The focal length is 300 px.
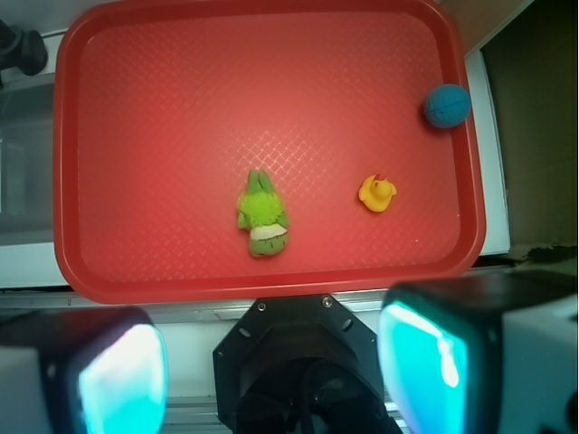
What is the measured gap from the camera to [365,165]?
0.949 feet

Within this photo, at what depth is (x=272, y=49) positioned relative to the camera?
0.292 meters

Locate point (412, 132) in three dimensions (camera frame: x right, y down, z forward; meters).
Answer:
(0.137, -0.089, 0.292)

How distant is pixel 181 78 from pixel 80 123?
11.0 cm

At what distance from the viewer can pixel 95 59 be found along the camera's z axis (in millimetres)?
286

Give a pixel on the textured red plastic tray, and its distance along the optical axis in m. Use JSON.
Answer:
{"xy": [181, 108], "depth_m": 0.287}

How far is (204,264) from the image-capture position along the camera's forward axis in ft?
0.911

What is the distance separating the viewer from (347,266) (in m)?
0.282

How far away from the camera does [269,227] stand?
265 mm

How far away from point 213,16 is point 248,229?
0.219 m

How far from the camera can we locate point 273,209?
26.7 centimetres

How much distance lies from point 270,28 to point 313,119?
104 millimetres

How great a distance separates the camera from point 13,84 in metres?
0.296

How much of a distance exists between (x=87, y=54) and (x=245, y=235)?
247mm

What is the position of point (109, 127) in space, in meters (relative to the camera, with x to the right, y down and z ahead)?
(-0.162, -0.093, 0.285)
